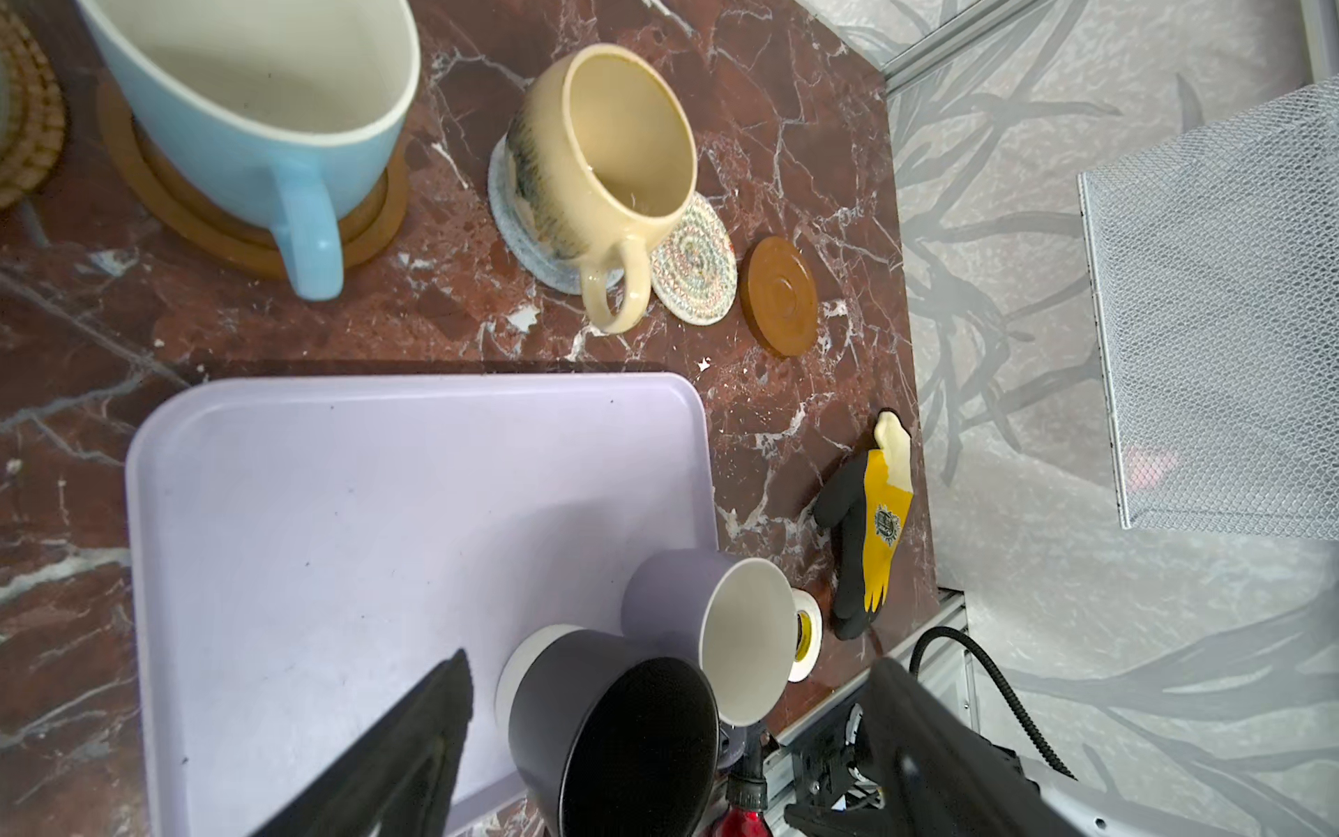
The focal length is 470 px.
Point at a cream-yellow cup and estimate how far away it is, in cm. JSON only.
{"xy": [597, 184], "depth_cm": 23.2}
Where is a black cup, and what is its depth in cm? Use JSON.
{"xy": [611, 725], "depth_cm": 28.3}
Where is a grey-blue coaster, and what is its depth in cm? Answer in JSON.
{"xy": [555, 277], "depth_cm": 31.1}
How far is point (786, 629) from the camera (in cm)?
30.6
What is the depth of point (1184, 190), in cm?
49.3
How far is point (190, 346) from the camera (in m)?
0.204
